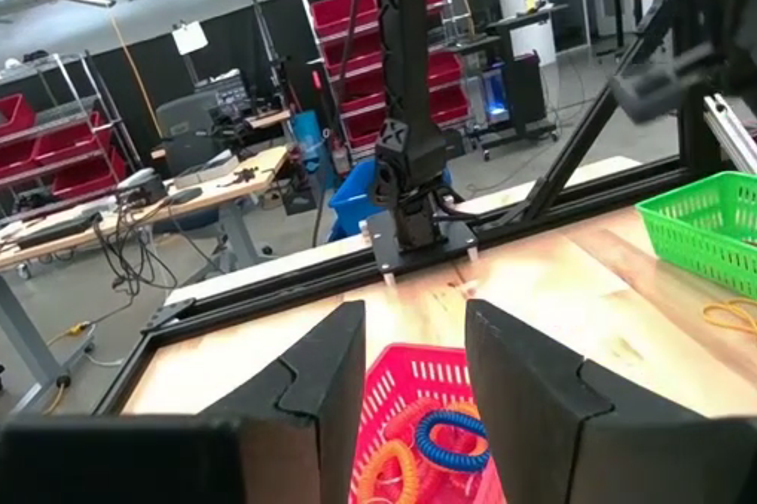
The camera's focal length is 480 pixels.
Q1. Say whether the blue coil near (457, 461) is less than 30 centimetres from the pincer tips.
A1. Yes

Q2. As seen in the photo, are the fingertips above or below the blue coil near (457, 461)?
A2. Above

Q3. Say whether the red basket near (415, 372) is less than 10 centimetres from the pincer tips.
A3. No

